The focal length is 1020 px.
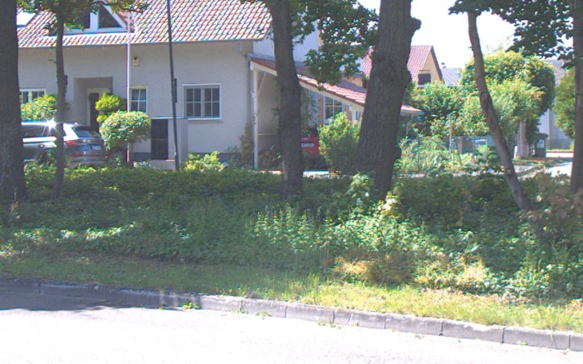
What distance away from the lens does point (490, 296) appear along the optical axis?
29.4 feet

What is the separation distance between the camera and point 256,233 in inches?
479

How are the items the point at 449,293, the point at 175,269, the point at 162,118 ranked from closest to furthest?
1. the point at 449,293
2. the point at 175,269
3. the point at 162,118

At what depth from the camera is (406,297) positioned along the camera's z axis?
9.08 m

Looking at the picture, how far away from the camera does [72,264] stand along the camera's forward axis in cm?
1165

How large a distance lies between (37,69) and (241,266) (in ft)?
93.2

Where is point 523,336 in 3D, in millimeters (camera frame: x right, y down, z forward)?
(1761, 1118, 7886)

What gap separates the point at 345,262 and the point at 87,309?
8.41 ft

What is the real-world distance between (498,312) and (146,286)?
3583mm

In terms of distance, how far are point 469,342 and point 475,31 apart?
3.92 m

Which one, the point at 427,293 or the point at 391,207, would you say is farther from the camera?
the point at 391,207

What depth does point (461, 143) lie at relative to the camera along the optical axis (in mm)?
36705

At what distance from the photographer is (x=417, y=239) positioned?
438 inches

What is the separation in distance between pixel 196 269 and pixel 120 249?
1836 millimetres

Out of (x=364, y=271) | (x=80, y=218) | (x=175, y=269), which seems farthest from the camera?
(x=80, y=218)

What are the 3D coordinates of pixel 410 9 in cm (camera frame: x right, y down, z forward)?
(181, -250, 1549)

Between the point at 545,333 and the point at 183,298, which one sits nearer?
the point at 545,333

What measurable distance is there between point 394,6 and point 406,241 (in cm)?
625

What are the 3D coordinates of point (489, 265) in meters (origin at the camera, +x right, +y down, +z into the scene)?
(1.83, 0.73, 9.55)

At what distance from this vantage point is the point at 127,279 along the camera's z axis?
10.4 metres

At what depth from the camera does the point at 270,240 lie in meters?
11.5

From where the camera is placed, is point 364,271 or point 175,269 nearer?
point 364,271

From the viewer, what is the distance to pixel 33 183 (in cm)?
2046
